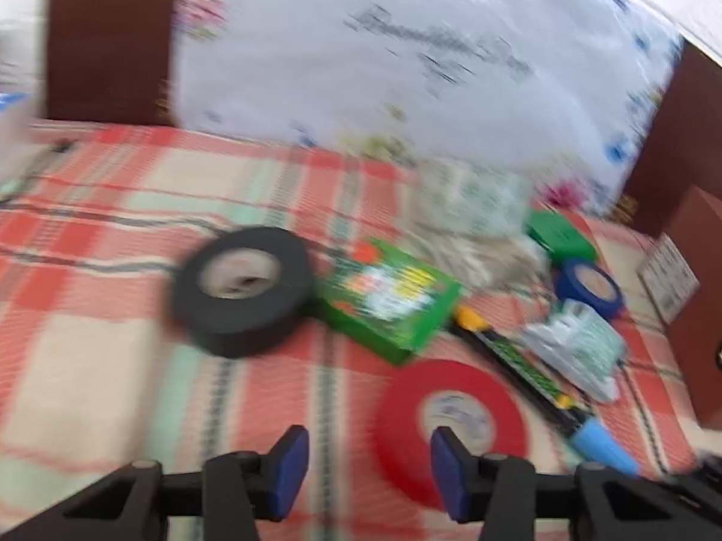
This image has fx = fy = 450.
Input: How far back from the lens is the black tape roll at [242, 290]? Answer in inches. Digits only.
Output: 8.1
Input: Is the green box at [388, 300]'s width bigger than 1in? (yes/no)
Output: Yes.
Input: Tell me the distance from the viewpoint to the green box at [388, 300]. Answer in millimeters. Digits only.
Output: 231
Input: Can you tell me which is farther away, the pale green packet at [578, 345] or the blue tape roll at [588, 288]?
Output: blue tape roll
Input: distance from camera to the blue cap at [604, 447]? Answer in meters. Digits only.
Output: 0.199
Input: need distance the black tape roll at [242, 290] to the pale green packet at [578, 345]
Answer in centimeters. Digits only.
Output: 18.0
